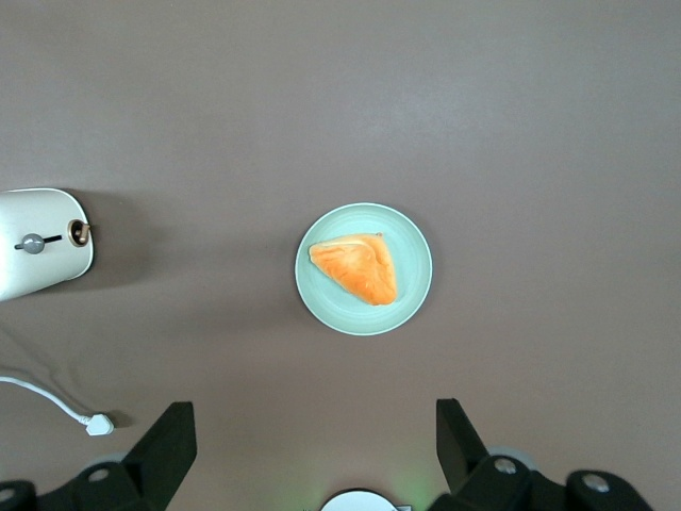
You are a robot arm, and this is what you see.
Q1. How far should the jaws open to grab the triangular pastry at [356, 267], in millimetres? Just the number.
A1. 107

Q2. Estimate the distance between the camera and the pale green plate at [415, 293]. Report lengths in millimetres. Just the number.
A2. 619

Q3. Tell me the distance from the viewpoint to the triangular pastry at [356, 267]. Report lengths in millimetres. Just the number.
A3. 581

